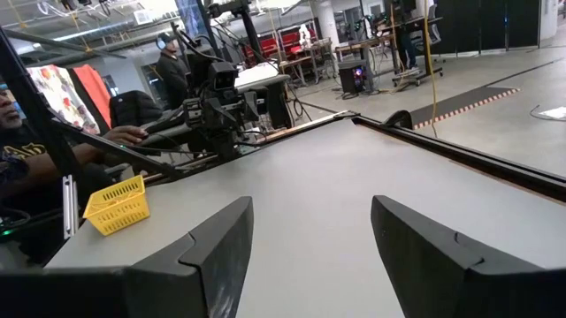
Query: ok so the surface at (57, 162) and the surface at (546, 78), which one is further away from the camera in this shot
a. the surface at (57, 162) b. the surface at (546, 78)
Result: b
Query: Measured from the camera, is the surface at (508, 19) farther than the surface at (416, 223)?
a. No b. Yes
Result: b
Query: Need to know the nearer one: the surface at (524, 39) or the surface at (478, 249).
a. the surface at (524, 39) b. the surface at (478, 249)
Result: b
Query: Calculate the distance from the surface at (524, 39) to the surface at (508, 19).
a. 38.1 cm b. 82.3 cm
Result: a
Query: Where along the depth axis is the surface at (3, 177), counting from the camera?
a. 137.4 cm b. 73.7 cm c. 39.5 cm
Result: b
